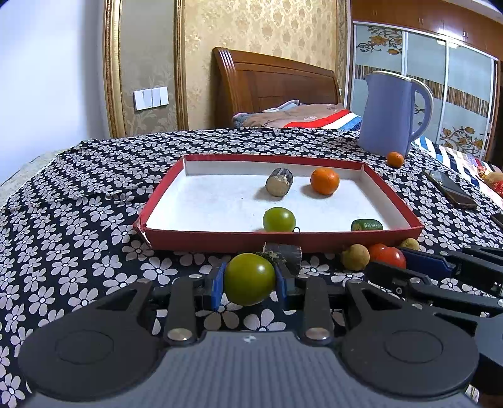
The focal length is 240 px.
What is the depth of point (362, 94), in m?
3.023
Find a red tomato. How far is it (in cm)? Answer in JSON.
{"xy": [390, 255], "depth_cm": 15.5}
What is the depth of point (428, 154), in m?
0.622
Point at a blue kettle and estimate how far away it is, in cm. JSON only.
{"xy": [388, 115], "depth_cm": 50.3}
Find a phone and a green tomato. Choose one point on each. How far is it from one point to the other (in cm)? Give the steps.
Phone: at (448, 183), depth ≈ 39.9 cm
Green tomato: at (278, 218), depth ≈ 24.4 cm
Gap across the image ≈ 43.7 cm
Depth gap = 39.9 - 24.4 = 15.5 cm
Total distance = sqrt(gap across the image^2 + depth gap^2) = sqrt(43.7^2 + 15.5^2) = 46.4 cm
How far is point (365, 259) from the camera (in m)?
0.210
